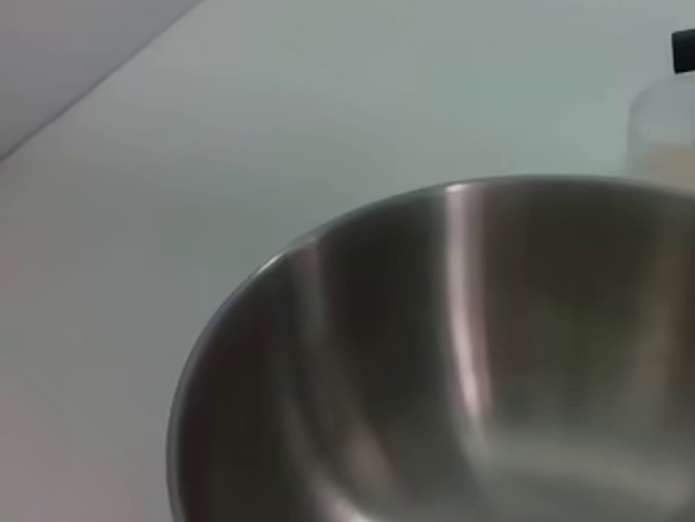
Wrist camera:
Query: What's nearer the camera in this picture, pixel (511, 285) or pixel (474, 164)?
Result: Going with pixel (511, 285).
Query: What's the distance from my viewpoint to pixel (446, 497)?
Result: Depth: 38.9 centimeters.
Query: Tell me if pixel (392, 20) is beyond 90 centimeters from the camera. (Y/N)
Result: N
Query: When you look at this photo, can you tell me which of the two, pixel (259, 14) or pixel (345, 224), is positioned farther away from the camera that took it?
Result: Pixel (259, 14) is further.
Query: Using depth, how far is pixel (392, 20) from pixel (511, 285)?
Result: Around 31.7 centimeters.
